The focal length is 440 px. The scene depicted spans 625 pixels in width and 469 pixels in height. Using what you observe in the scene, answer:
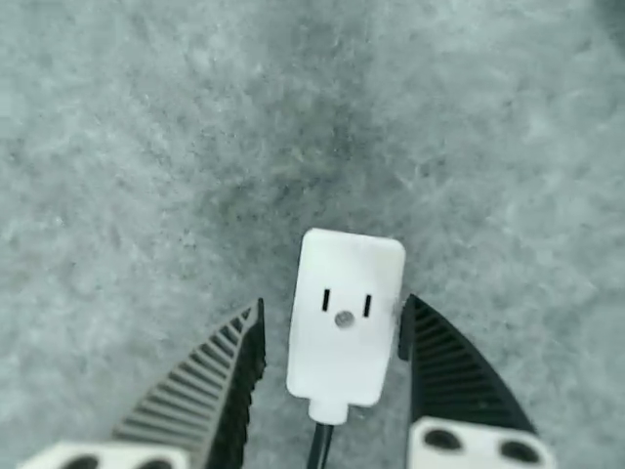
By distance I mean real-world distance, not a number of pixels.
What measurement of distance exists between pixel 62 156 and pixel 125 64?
0.106 ft

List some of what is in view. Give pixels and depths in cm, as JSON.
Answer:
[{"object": "white outlet socket", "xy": [345, 317], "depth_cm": 12.5}]

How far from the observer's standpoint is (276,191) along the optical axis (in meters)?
0.13

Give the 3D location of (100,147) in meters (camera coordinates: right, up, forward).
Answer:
(-0.058, 0.024, 0.127)

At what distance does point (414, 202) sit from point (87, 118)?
9.6 centimetres

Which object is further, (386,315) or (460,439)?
(386,315)

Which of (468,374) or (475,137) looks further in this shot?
(475,137)

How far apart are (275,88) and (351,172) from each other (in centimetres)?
3.2

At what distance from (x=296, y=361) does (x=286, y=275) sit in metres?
0.03

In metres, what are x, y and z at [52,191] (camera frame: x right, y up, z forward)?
(-0.073, 0.012, 0.130)

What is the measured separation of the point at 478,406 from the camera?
0.270ft

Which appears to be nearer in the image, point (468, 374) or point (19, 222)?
point (468, 374)

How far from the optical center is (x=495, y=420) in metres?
0.08

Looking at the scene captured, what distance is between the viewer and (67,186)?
0.425ft

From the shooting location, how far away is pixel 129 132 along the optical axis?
0.13m

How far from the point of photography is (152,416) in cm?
8.2

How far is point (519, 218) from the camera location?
13.0 centimetres

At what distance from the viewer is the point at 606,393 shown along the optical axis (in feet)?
0.46
